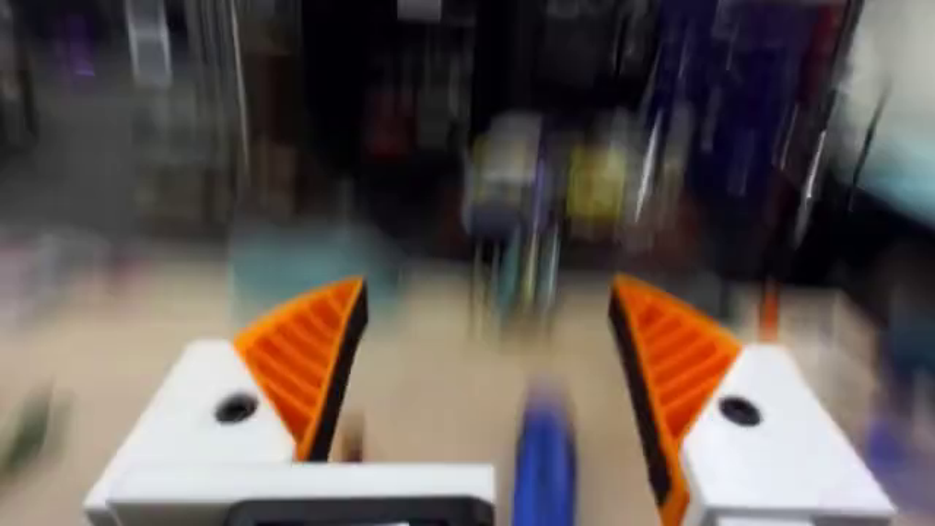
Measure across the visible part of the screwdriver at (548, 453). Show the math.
True span: about 5.3 cm
Endpoints: (516, 452), (576, 454)
Apparent span = sqrt((576 - 516)^2 + (454 - 452)^2) = 60 px
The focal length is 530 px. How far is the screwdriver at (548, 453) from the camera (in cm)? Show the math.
Depth = focal length * true span / apparent span = 530 * 5.3 / 60 = 46.8 cm
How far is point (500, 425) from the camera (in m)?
0.55
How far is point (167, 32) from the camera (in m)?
2.12
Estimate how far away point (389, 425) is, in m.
0.54
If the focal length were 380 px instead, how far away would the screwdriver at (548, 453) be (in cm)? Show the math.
Depth = focal length * true span / apparent span = 380 * 5.3 / 60 = 33.6 cm
